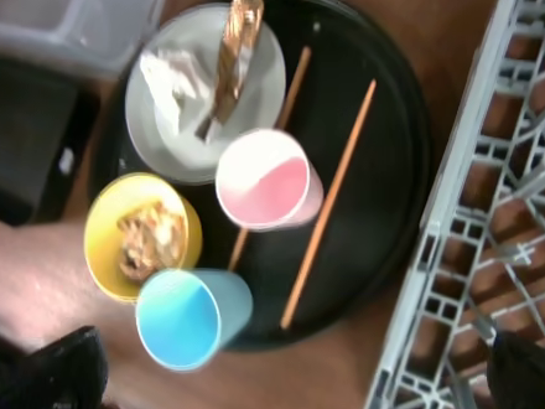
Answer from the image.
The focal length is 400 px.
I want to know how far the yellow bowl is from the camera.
418 mm
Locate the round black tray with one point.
(399, 192)
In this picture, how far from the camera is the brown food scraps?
416 mm
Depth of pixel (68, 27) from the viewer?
387 mm
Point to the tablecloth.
no tablecloth visible
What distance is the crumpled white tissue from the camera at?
411 mm
